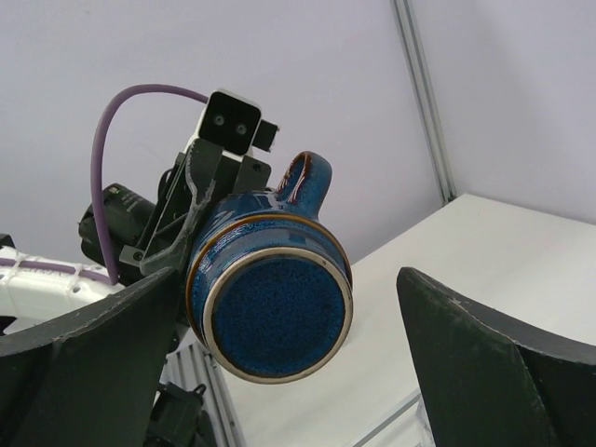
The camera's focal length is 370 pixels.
Point (186,244) is less than 8.6 centimetres from camera, true? Return a boolean.
False

At what distance from the camera does point (219,19) appear?
66.0 centimetres.

Pick the nearer of point (374,375) and point (289,224).
Point (289,224).

What's the range from the camera to point (453,413)?
9.8 centimetres.

Who is nearer to the camera, point (459,331) or point (492,291)?
Point (459,331).

From point (459,331), how far is point (374,375)?
51.1 centimetres.

